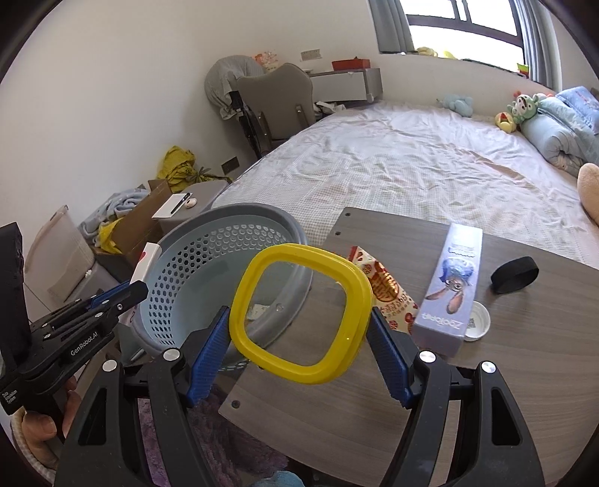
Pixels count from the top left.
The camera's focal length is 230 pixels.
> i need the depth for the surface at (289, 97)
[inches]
43 in.
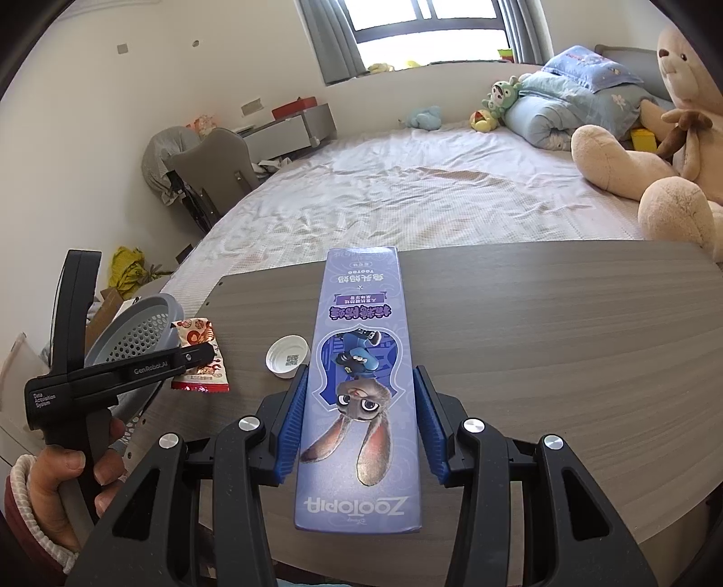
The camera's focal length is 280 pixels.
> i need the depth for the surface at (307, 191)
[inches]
35 in.
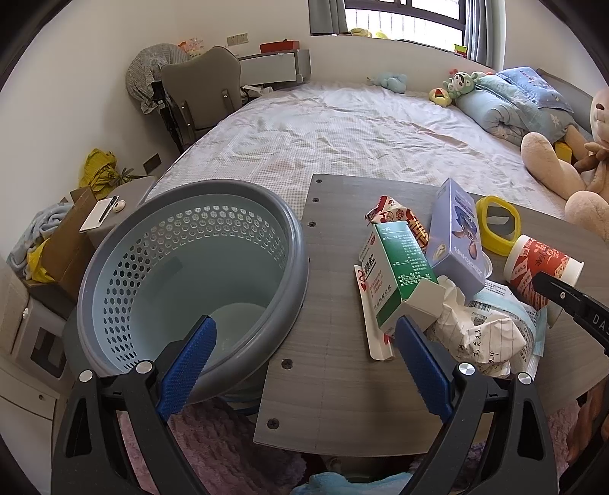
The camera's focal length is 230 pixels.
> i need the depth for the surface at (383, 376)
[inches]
6 in.
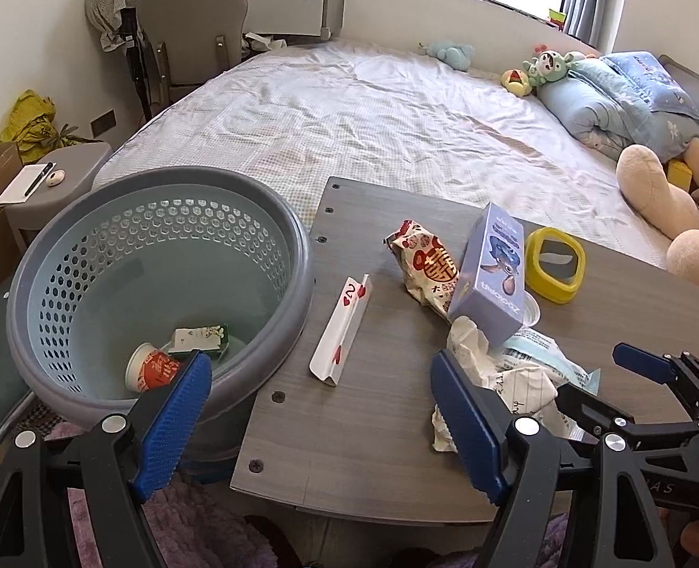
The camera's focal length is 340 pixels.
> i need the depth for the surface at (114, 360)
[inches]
13 in.
